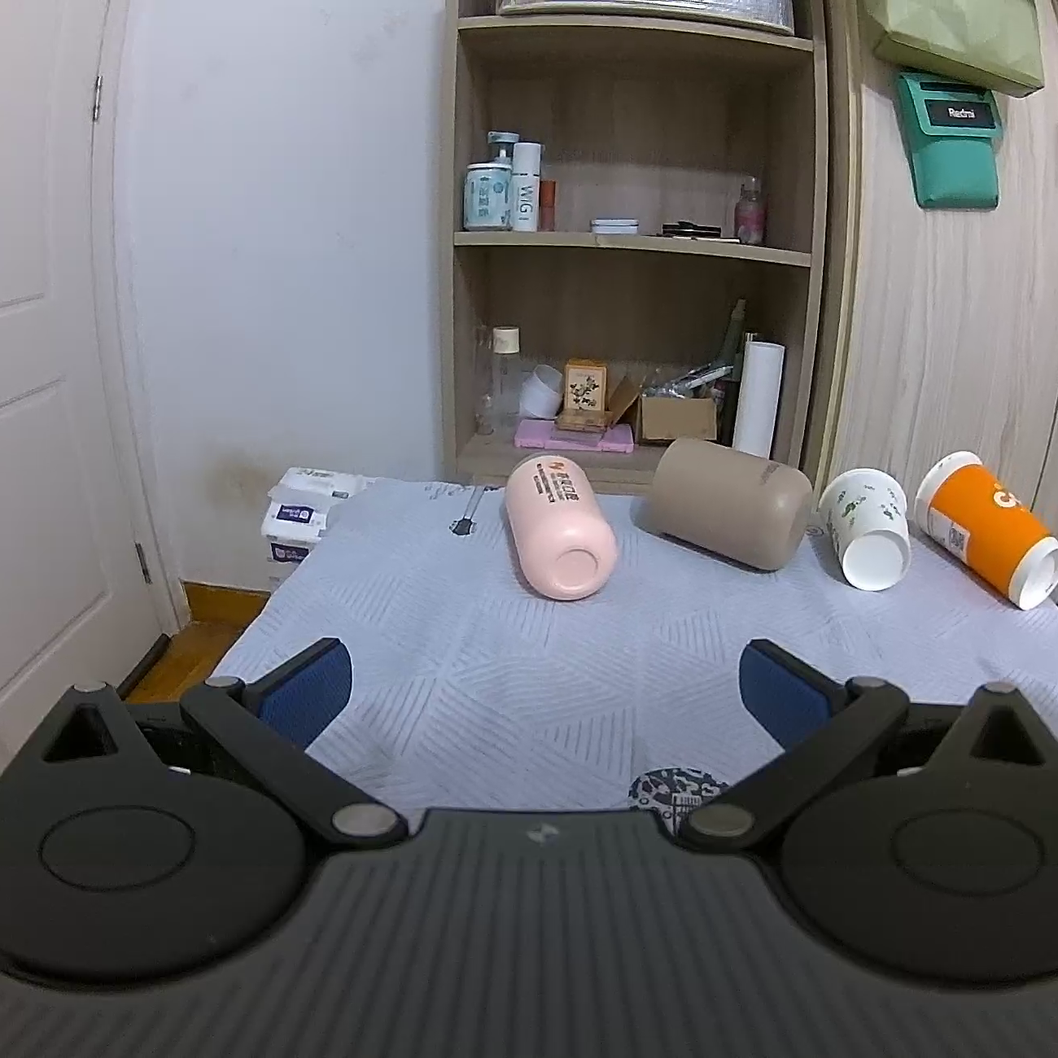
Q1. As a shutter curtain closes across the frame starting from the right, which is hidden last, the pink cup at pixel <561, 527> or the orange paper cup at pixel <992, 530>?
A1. the pink cup

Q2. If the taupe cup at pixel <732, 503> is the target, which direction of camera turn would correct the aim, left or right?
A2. right

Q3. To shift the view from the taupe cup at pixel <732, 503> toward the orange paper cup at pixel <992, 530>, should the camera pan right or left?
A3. right

